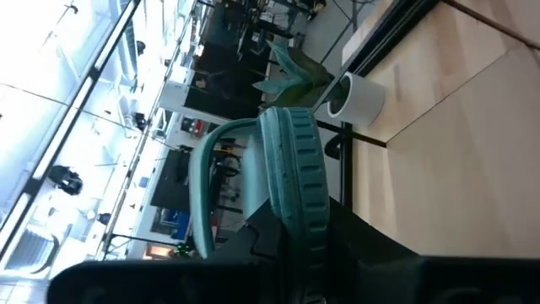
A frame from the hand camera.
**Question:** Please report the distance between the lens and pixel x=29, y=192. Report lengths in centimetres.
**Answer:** Somewhere near 221.4 centimetres.

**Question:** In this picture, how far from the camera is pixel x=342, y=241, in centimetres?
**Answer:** Depth: 6.8 centimetres.

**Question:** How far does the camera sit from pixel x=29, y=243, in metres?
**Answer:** 3.141 metres or so.

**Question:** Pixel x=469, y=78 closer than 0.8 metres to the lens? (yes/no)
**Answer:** yes

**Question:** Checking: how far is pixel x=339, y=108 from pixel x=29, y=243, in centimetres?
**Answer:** Close to 408.5 centimetres.

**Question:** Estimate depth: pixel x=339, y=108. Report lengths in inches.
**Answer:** About 22.0 inches.

